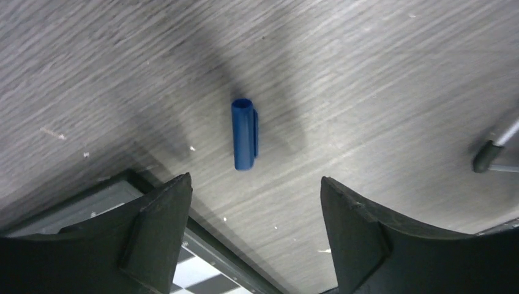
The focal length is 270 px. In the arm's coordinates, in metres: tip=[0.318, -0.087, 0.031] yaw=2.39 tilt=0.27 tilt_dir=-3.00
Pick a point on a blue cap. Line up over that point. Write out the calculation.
Blue cap: pixel (245, 133)
Spot straight below the gripper: (252, 170)
Offset right in the image ≈ -0.004 m
Offset up in the image ≈ 0.028 m
Image right, in the arm's axes = (cos(yaw), sin(yaw)) = (cos(2.39), sin(2.39)) = (-0.731, 0.683)
Image up, in the arm's axes = (-sin(yaw), cos(yaw)) = (-0.683, -0.731)
Move = offset right × image right + offset up × image up = -0.004 × (-0.731, 0.683) + 0.028 × (-0.683, -0.731) = (-0.016, -0.023) m
New position = tip + move = (0.318, -0.087) + (-0.016, -0.023) = (0.302, -0.110) m
Length of the move = √((-0.016)² + (-0.023)²) = 0.028 m
Lined up to begin with (within 0.02 m)? 0.028 ≥ 0.02, so no
